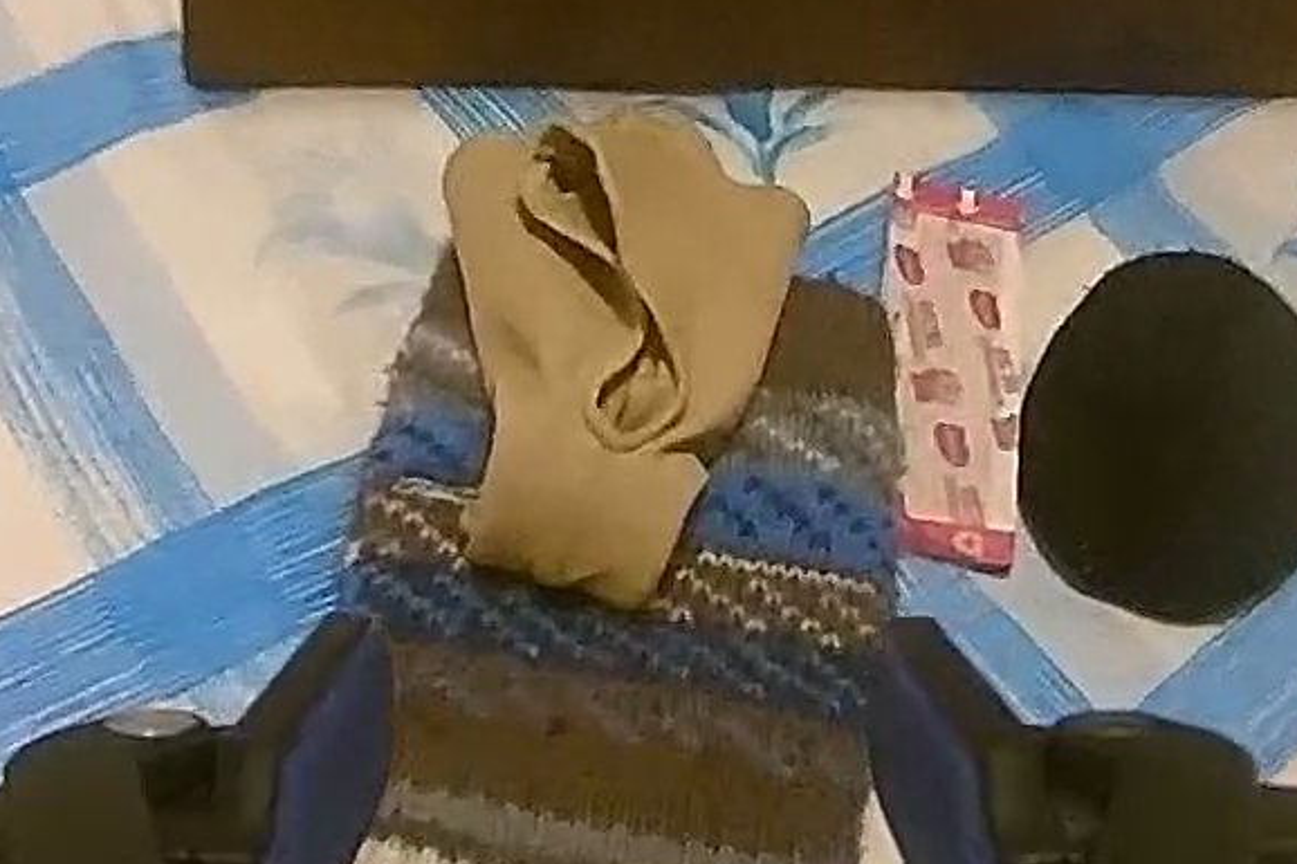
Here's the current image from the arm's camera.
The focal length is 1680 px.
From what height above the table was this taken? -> 25.7 centimeters.
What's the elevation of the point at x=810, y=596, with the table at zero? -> 1.7 centimeters.
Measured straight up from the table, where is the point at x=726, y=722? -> 1.9 centimeters.
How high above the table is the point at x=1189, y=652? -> 0.0 centimeters.
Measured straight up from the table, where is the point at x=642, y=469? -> 3.2 centimeters.
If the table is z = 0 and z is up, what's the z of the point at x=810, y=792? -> 1.8 centimeters.
